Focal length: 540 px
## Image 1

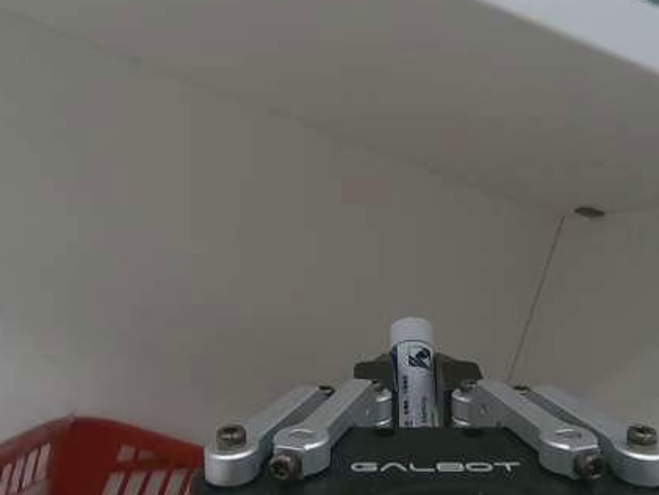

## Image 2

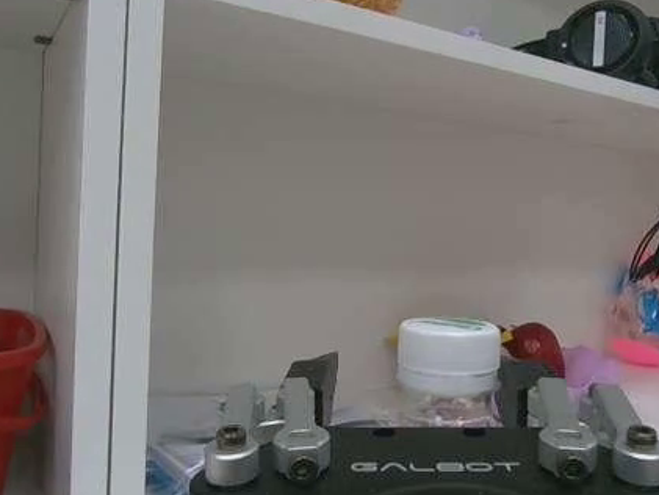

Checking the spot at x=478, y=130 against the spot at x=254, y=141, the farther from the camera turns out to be the spot at x=478, y=130.
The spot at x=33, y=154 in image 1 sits 36 centimeters from the camera.
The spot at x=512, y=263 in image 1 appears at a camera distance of 36 centimeters.
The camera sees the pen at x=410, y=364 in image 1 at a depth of 18 centimeters.
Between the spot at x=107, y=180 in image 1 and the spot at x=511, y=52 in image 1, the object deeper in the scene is the spot at x=107, y=180 in image 1.
